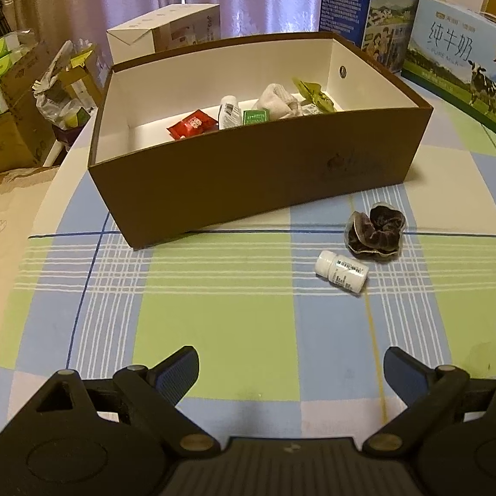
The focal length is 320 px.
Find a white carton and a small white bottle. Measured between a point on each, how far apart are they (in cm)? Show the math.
White carton: at (172, 26), depth ≈ 39.0 cm
Small white bottle: at (344, 272), depth ≈ 28.6 cm
Difference across the image ≈ 48.1 cm
Depth difference = 39.0 − 28.6 = 10.4 cm
Distance = √(difference across the image² + depth difference²) = √(48.1² + 10.4²) = 49.2 cm
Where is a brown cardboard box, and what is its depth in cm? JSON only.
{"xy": [162, 189], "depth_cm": 26.1}
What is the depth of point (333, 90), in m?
0.466
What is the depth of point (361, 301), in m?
0.298
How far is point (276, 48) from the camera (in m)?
0.390
